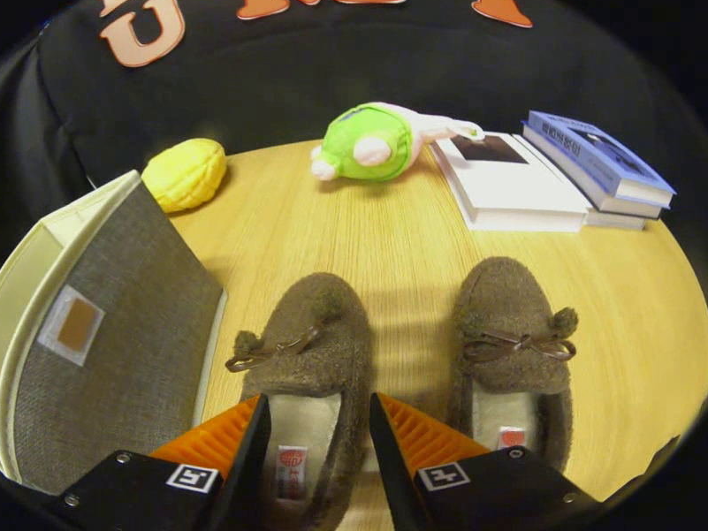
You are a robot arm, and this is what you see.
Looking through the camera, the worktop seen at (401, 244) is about 31.4 cm away.
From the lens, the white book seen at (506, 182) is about 31.5 cm away.
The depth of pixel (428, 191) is 36.7 cm.
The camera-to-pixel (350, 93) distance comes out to 54.4 cm.
